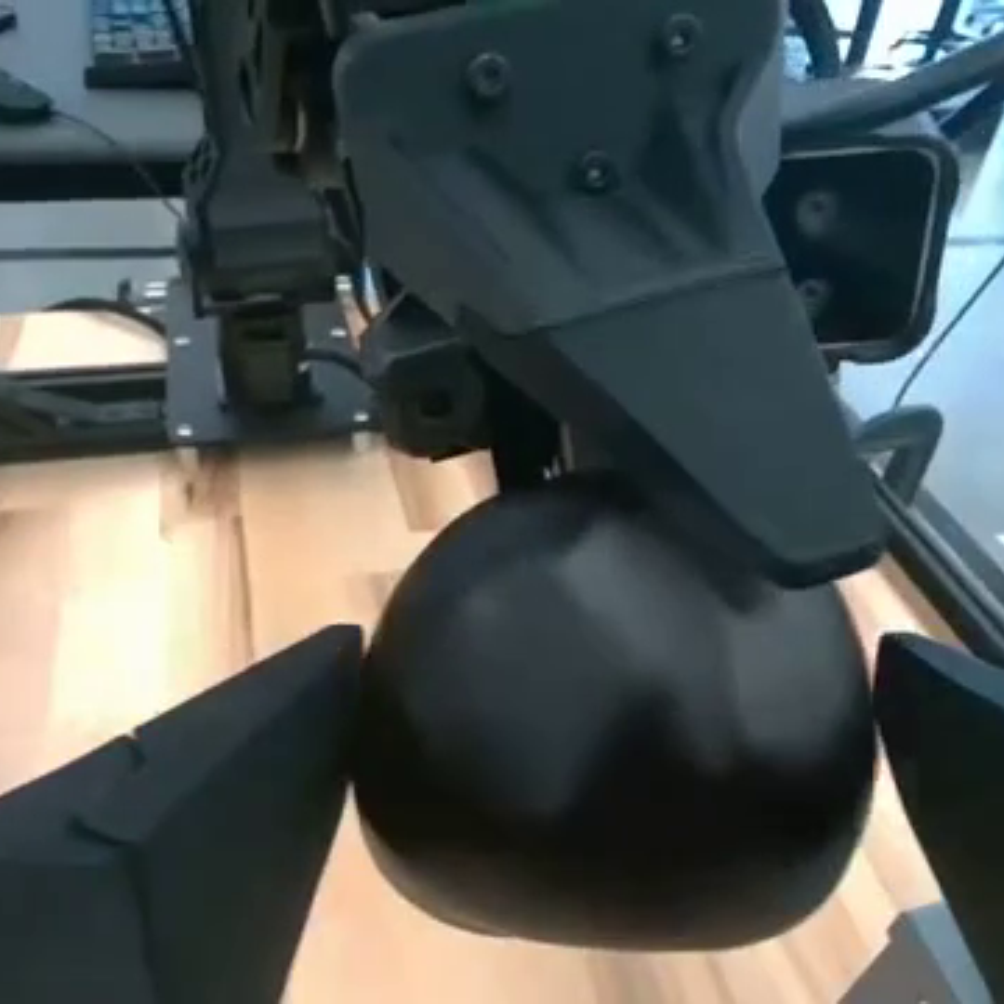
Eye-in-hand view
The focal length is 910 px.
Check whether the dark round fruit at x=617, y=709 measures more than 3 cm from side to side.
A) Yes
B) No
A) Yes
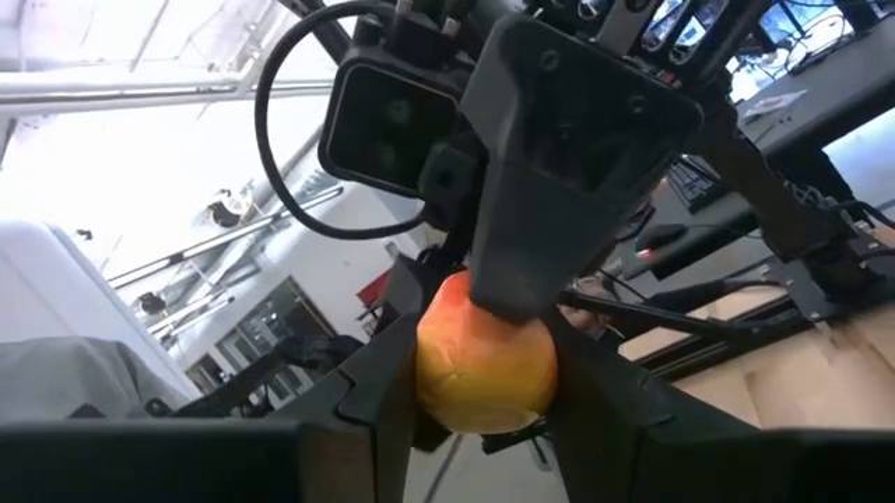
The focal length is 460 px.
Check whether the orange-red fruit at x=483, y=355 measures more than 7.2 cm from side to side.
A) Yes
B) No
B) No
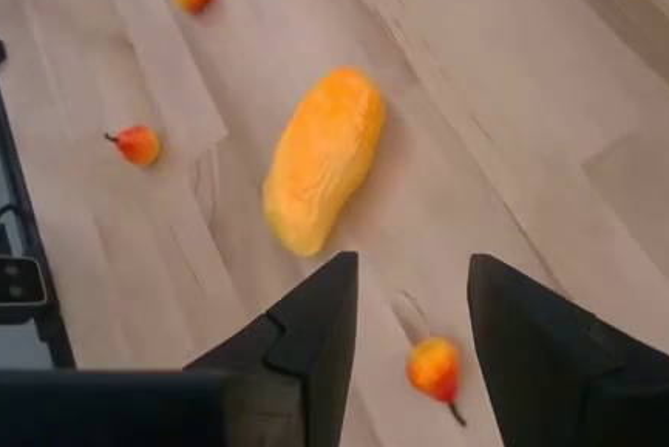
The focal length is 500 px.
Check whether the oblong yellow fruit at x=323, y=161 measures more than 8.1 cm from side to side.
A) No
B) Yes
A) No
